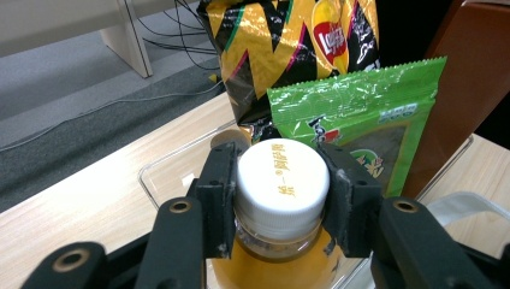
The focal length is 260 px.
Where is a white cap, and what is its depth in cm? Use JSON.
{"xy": [282, 169], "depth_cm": 8.2}
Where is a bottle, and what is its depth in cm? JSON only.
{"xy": [285, 251], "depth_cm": 8.1}
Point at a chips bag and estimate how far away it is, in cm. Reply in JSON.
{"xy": [362, 111], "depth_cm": 16.3}
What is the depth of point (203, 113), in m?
0.368
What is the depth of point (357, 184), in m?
0.075
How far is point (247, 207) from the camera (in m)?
0.077
